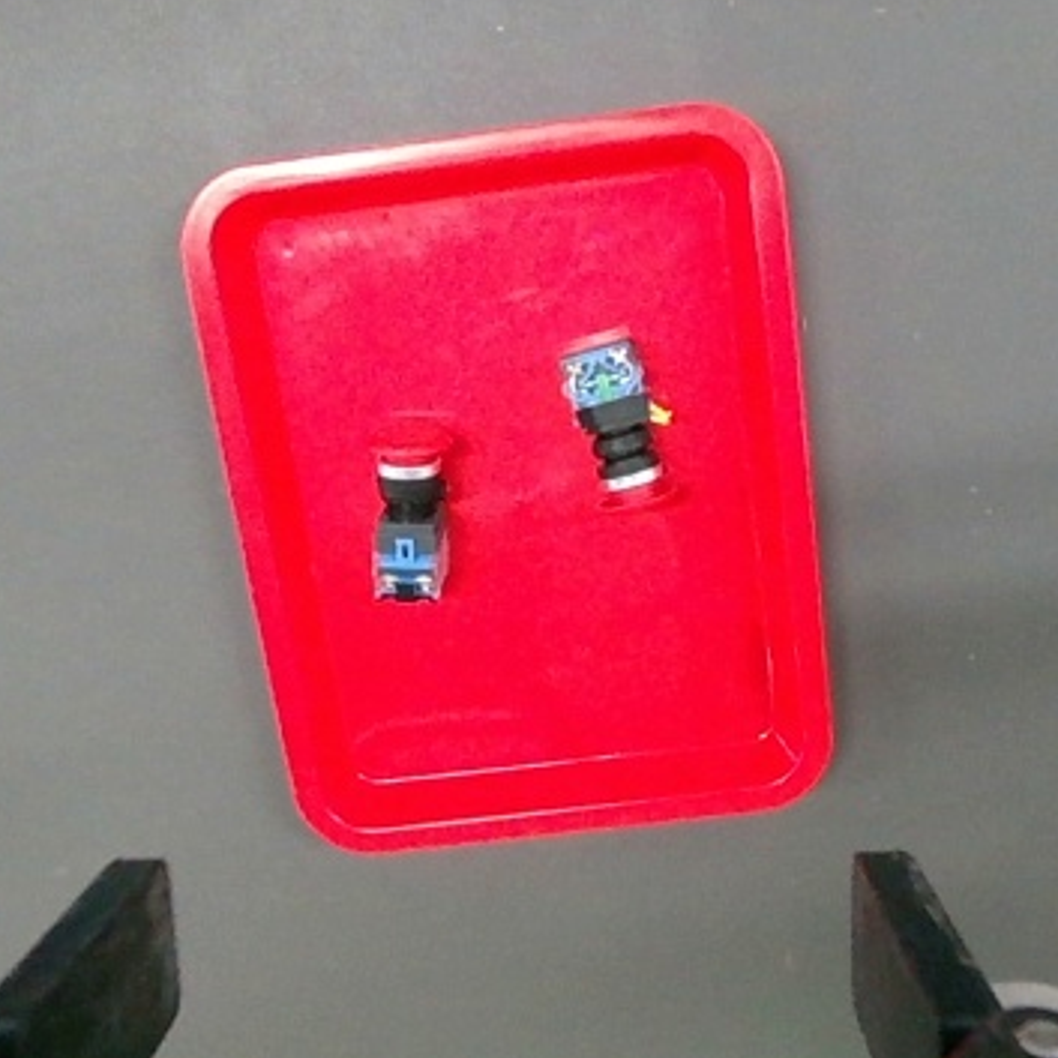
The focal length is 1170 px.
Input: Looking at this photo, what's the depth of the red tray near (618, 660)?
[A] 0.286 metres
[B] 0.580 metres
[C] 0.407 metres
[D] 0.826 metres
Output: [B] 0.580 metres
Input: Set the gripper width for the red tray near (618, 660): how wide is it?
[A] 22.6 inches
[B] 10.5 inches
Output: [B] 10.5 inches
